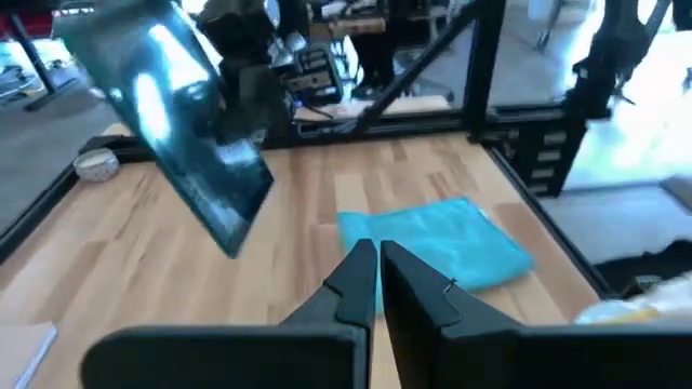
front-most of the point at (70, 258), the point at (89, 120): The point at (70, 258)
depth of the point at (23, 112): 2.97 meters
direct distance the point at (76, 184)–the point at (29, 113): 3.28 meters
